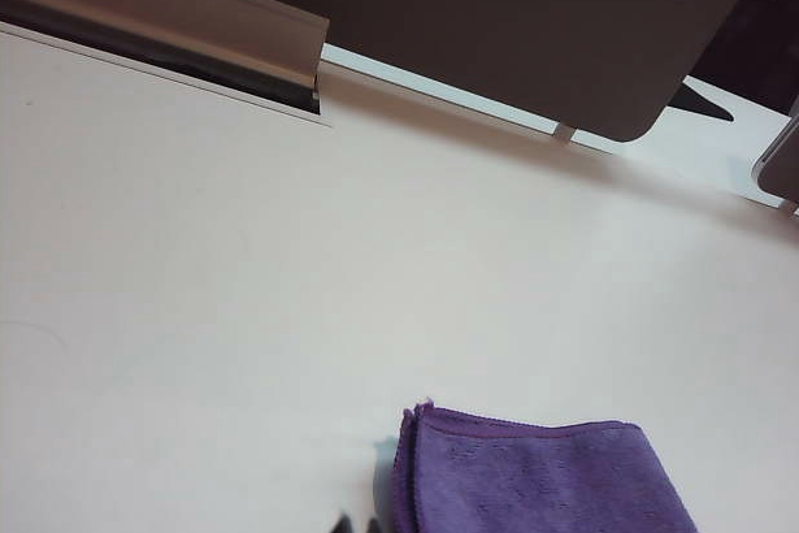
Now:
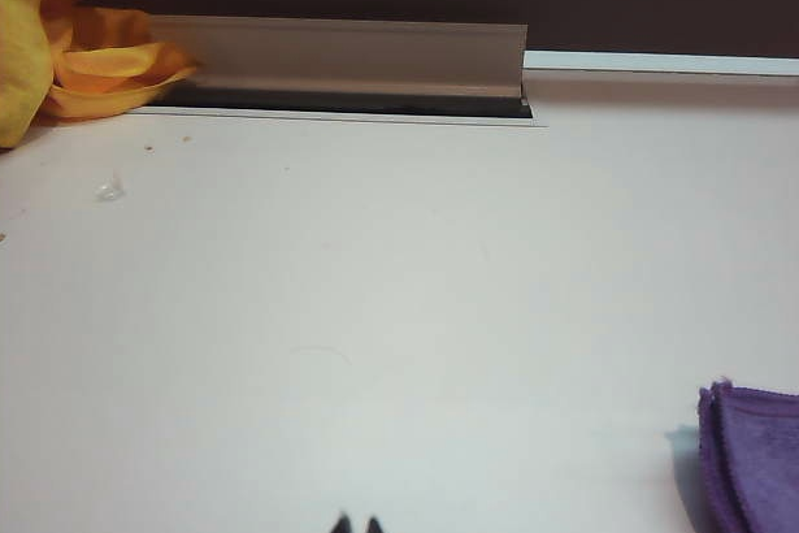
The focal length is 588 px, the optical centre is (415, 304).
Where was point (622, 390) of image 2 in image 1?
[346, 400]
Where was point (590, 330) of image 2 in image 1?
[329, 340]
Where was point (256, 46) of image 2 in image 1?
out of view
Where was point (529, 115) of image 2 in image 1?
[316, 109]
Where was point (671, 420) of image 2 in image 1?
[381, 430]
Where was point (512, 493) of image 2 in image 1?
[219, 497]
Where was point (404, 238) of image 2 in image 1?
[158, 214]
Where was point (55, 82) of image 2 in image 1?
out of view
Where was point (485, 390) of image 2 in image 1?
[213, 390]
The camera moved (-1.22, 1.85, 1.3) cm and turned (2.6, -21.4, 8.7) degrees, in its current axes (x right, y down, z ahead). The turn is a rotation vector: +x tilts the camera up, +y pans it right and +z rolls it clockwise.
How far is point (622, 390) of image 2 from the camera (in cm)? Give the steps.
Match in image 1: (346, 400)
Lens distortion: small
Corrected for the turn = (346, 400) rotated by (-2.6, 21.4, -8.7) degrees = (587, 424)
Disparity in x = 587 - 622 = -35 px
Pixels from centre = 587 - 415 = 172 px
Depth = (focal length × move right - pixels from centre × move ahead) / disparity = (588 × (-1.22) - 172 × 1.3) / (-35) = (-717.36 - 223.6) / (-35) = -940.96 / (-35) = 26.9 cm
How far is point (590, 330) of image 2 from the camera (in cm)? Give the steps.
Match in image 1: (329, 340)
Lens distortion: small
Corrected for the turn = (329, 340) rotated by (-2.6, 21.4, -8.7) degrees = (560, 364)
Disparity in y = 364 - 330 = 34 px
Pixels from centre = 364 - 304 = 60 px
Depth = (focal length × move down - pixels from centre × move ahead) / disparity = (588 × 1.85 - 60 × 1.3) / 34 = (1087.8 - 78) / 34 = 1009.8 / 34 = 29.7 cm
